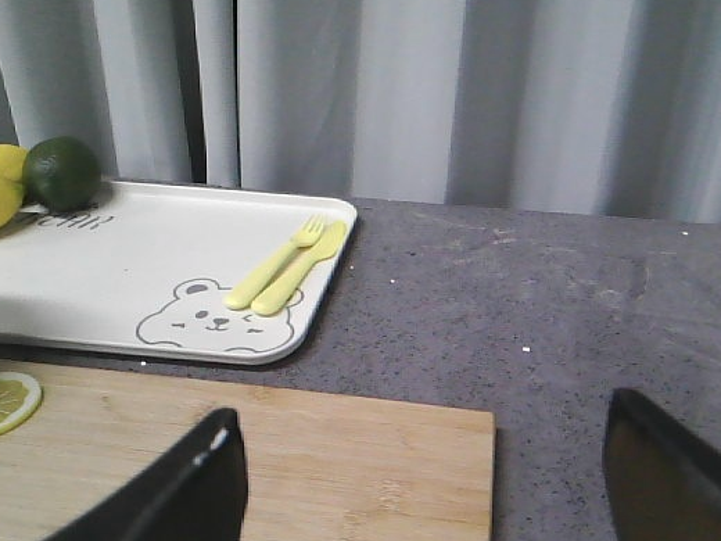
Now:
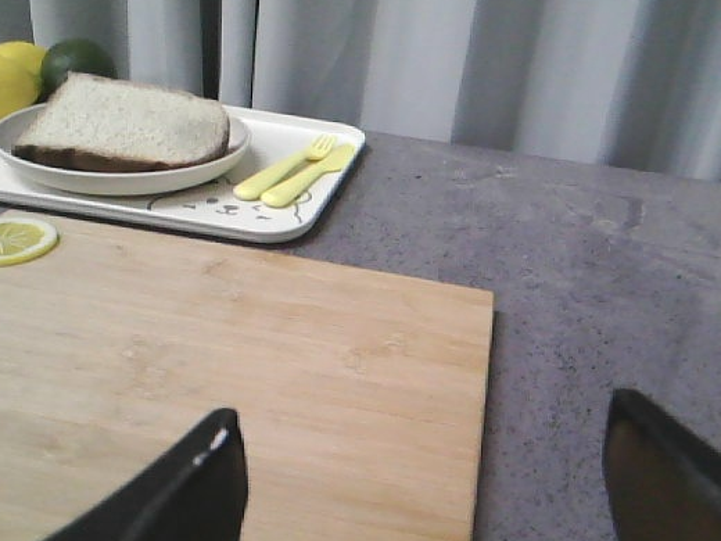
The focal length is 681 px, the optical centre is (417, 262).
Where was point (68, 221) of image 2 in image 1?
[53, 368]
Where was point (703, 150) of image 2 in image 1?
[706, 192]
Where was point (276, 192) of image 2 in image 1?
[267, 296]
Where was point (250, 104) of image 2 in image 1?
[239, 183]
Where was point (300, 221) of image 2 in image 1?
[292, 331]
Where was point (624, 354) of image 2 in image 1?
hidden
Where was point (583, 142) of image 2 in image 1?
[580, 192]
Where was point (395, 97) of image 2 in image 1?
[385, 161]
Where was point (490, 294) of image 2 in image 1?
[490, 417]
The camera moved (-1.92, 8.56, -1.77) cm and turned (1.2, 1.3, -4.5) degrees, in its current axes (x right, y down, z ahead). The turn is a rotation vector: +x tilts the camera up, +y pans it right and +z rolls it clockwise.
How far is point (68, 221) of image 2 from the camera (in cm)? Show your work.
Same point in image 1: (53, 368)
Lens distortion: small
Corrected for the turn = (53, 368) rotated by (-1.2, -1.3, 4.5) degrees = (24, 354)
Parallax in y = 354 - 221 = 133 px
Pixels from centre = 354 - 262 = 92 px
Depth = (focal length × move down - pixels from centre × move ahead) / parallax = (681 × 8.56 - 92 × (-1.77)) / 133 = (5829.36 - (-162.84)) / 133 = 5992.2 / 133 = 45.1 cm
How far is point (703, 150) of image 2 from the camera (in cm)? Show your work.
Same point in image 1: (706, 192)
Lens distortion: small
Corrected for the turn = (706, 192) rotated by (-1.2, -1.3, 4.5) degrees = (691, 229)
Parallax in y = 229 - 150 = 79 px
Pixels from centre = 229 - 262 = -33 px
Depth = (focal length × move down - pixels from centre × move ahead) / parallax = (681 × 8.56 - (-33) × (-1.77)) / 79 = (5829.36 - 58.41) / 79 = 5770.95 / 79 = 73.0 cm
